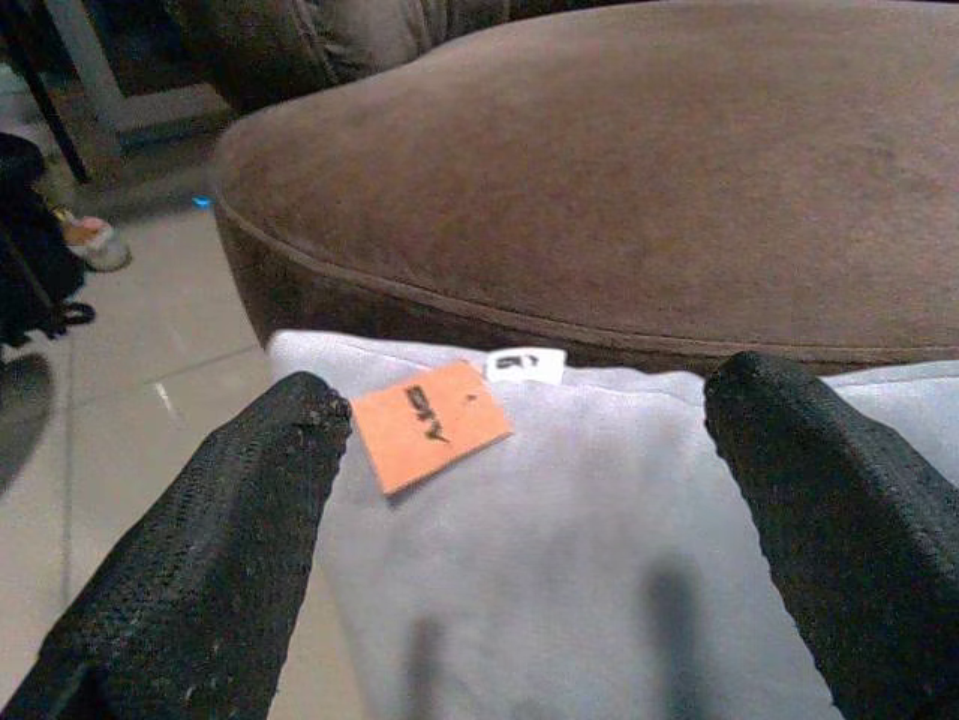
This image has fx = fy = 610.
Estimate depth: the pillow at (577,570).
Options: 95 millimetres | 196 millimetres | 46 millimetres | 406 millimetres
196 millimetres
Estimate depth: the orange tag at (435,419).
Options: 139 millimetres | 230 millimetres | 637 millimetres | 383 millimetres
230 millimetres
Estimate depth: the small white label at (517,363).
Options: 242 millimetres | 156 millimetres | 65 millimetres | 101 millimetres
242 millimetres
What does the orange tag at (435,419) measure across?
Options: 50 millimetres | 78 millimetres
50 millimetres
